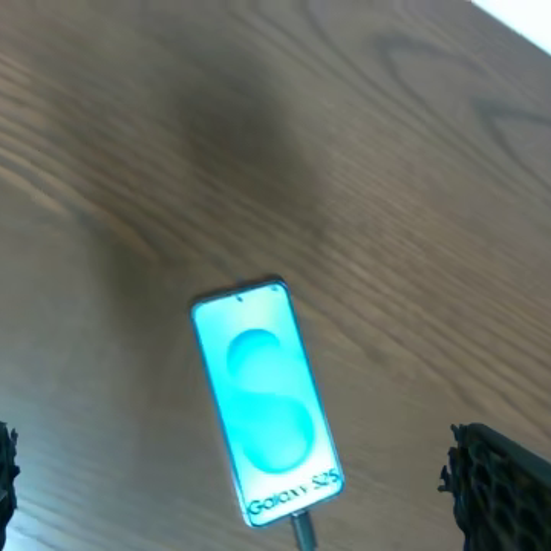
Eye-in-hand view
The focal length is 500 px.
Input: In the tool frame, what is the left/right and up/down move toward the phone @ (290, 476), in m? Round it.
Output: 0.04 m to the right, then 0.18 m down.
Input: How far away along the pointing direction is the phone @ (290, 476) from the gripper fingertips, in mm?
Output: About 158 mm.
